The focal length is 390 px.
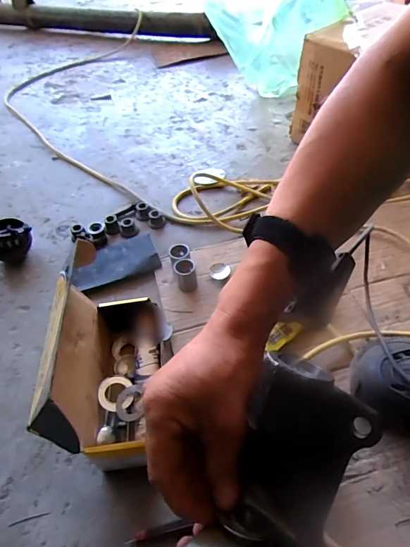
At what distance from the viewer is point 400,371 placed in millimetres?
409

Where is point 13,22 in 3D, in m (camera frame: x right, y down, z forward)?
(-0.645, -0.842, 1.316)

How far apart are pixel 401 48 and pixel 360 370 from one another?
31.0 centimetres

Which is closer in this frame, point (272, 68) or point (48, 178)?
point (48, 178)

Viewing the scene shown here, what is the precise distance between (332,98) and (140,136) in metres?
0.639

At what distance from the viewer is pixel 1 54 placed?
121.8 centimetres

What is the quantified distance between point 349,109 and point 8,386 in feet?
1.577

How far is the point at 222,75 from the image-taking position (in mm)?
1034

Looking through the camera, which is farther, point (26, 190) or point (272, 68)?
point (272, 68)

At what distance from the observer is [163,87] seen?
1009mm

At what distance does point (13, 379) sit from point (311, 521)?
1.272 feet

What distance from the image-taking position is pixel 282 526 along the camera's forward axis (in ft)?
0.894

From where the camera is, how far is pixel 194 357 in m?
0.270

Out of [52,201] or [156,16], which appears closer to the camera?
[52,201]

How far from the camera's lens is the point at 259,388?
0.804 feet

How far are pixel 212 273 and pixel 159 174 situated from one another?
0.293 metres

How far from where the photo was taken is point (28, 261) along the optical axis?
623 millimetres

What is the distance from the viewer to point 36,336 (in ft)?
1.747

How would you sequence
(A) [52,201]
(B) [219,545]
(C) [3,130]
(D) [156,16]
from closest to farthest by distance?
(B) [219,545]
(A) [52,201]
(C) [3,130]
(D) [156,16]

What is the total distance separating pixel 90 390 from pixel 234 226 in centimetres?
35.1

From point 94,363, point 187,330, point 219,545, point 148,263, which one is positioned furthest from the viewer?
point 148,263

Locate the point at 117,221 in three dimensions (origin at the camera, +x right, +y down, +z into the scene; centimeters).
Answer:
(-14.4, -8.6, 65.0)

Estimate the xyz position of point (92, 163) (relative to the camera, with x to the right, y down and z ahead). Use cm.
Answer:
(-22.9, -22.5, 79.9)
